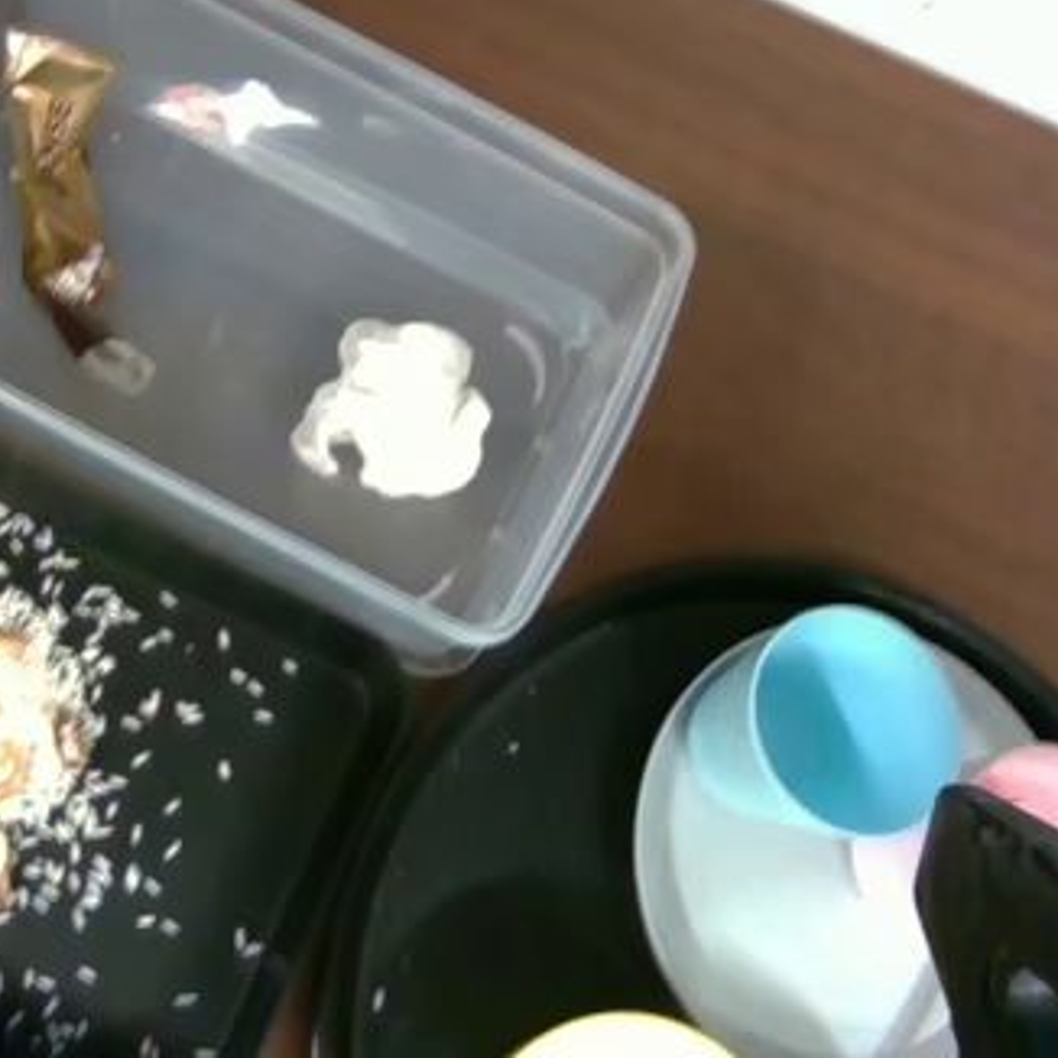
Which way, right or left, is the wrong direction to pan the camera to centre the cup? Left
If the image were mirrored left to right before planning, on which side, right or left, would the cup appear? Left
